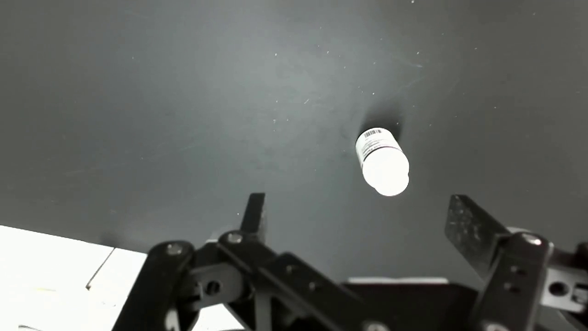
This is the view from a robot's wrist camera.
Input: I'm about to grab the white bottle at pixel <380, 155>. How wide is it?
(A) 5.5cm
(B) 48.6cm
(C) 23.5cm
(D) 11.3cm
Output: (A) 5.5cm
